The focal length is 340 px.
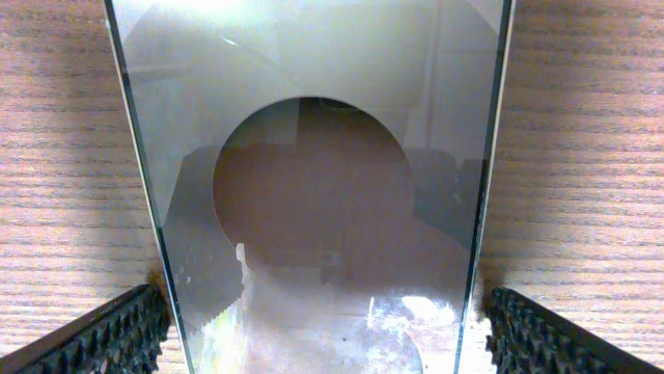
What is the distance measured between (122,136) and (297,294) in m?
0.060

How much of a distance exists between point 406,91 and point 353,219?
33 mm

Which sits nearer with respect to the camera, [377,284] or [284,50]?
[284,50]

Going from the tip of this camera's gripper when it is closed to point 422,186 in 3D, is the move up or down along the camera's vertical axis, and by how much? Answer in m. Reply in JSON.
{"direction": "up", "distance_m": 0.034}

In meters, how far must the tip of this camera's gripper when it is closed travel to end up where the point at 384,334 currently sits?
0.019

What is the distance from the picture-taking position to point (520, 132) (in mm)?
81

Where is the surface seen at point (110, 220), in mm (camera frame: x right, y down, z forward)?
(-59, 9, 88)

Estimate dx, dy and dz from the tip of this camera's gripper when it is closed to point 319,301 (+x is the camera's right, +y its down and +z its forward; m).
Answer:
(-0.003, -0.002, 0.000)

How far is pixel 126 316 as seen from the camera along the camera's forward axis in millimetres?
77

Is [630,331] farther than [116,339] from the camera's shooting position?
Yes

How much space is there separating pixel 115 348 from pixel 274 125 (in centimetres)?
6.0

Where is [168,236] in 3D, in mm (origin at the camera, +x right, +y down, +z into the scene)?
(-43, 13, 88)

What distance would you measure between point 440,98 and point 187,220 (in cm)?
6.9

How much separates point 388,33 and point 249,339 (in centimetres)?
9.0

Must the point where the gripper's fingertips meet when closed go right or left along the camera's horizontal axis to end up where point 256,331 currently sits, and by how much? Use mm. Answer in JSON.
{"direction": "left", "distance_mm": 22}

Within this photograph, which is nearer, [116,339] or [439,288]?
[116,339]

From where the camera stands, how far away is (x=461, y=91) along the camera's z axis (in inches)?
2.97

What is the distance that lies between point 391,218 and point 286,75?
0.043m

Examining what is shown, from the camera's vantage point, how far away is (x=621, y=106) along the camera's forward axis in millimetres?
79

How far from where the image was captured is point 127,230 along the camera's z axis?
0.089 m

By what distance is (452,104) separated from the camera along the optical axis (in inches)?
3.00

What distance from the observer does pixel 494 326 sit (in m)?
0.094

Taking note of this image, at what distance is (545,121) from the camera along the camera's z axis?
0.080m

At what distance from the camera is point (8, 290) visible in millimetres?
96

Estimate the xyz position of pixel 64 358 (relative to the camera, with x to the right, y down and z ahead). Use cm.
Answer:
(-4.9, 3.1, 6.0)
